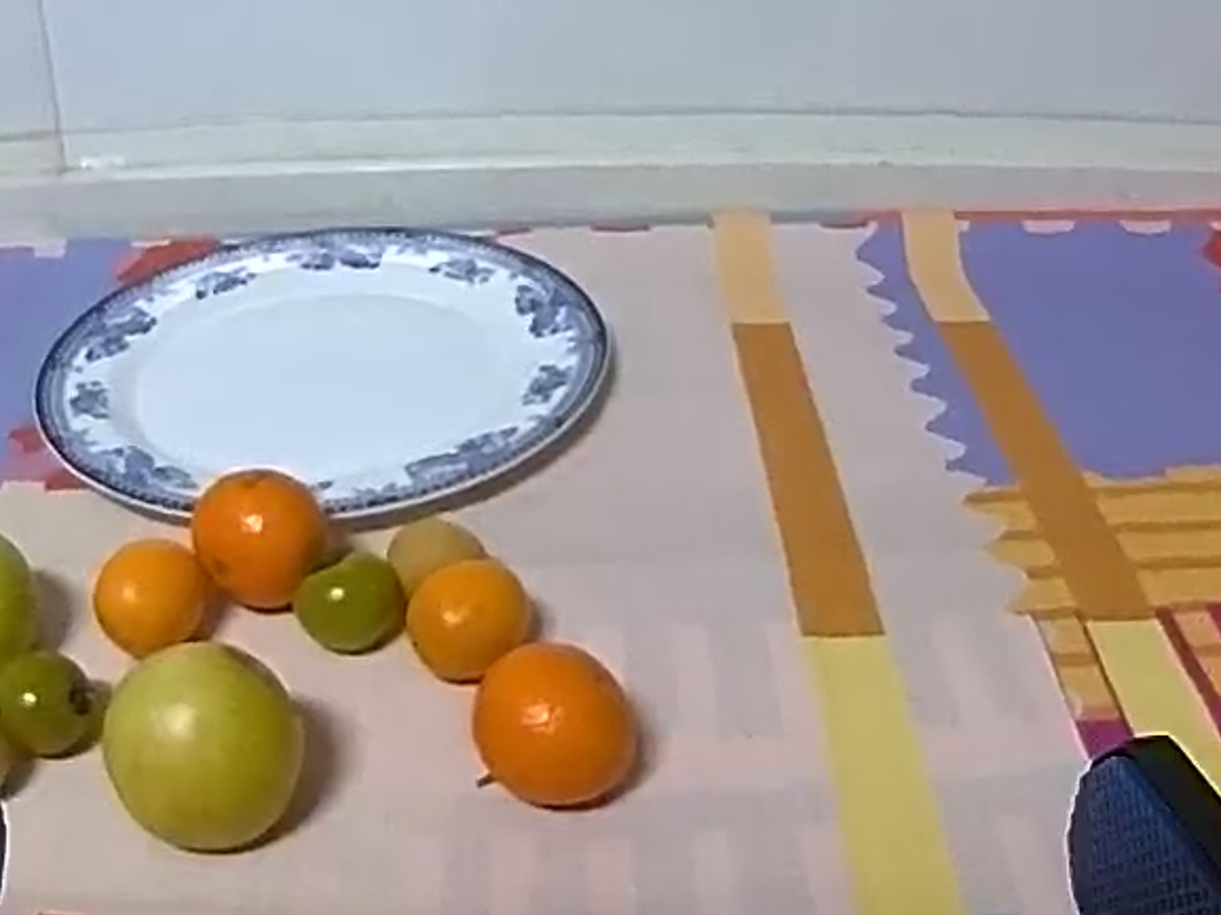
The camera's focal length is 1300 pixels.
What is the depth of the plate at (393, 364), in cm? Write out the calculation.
True size ≈ 22.2 cm
Edges: (41, 372), (607, 372)
Apparent size = 607 − 41 = 566 px
Depth = focal length × true size / apparent size = 1300 × 22.2 / 566 = 51.0 cm
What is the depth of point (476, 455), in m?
0.433
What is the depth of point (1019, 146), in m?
0.582
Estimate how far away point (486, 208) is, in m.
0.595
